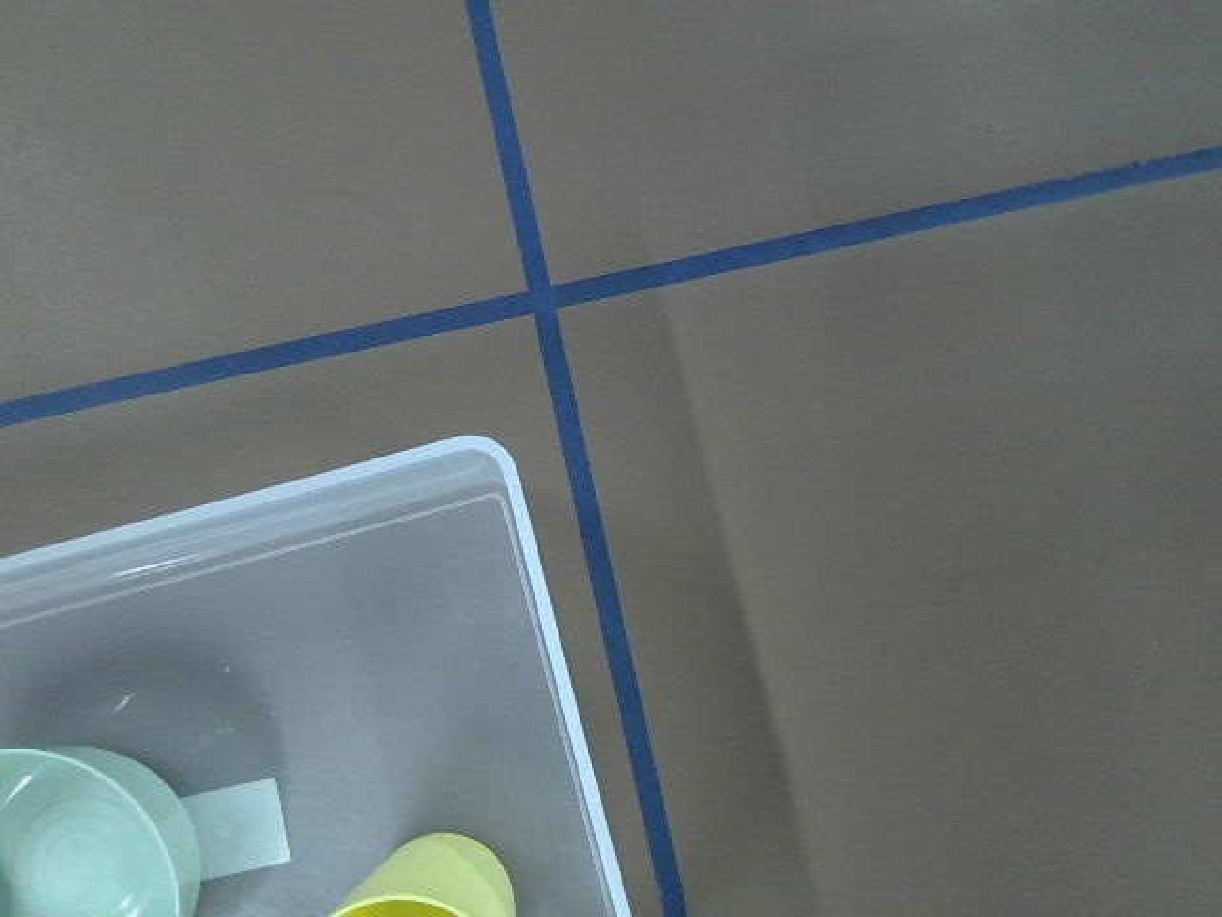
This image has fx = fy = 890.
1. Is the 8 cm opening of the gripper wide enough for the white label near (239, 828)? Write 1 for yes and 0 for no.
1
2. Relative to the white label near (239, 828), where is the pale green cup near (88, 841) along the camera's left/right, up/down and forward/back axes? Answer in centimetres. Count right and down and forward as positive.
-6, 1, 0
